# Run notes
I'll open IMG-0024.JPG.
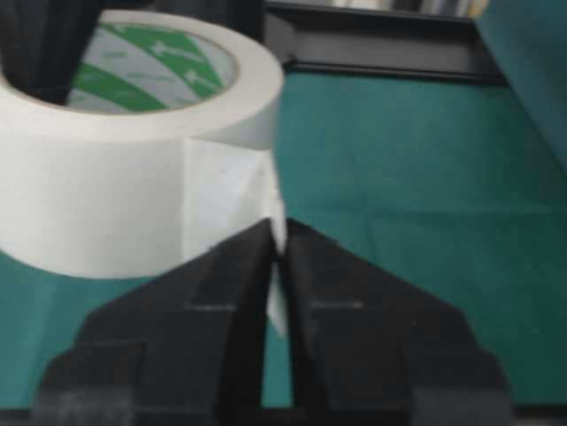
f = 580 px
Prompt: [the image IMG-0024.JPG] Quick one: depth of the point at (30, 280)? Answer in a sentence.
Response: Its depth is about 32.3 centimeters.

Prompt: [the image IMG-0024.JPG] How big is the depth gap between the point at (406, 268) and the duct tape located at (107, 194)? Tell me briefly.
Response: Something like 22.8 centimeters.

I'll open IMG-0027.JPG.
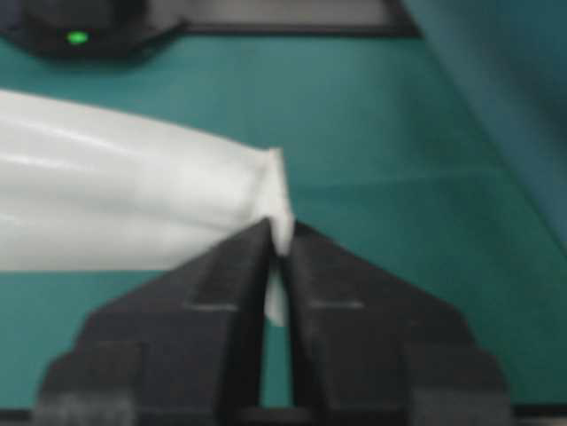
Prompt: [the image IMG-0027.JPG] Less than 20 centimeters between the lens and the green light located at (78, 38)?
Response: No

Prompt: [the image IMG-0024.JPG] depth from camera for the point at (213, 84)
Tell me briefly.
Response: Roughly 21.1 centimeters from the viewpoint.

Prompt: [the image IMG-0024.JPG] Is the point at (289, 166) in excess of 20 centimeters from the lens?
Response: Yes

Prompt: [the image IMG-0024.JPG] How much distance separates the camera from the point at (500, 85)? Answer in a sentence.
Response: The camera is 59.2 centimeters from the point at (500, 85).

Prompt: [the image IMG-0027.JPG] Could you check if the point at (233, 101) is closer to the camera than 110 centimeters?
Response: Yes

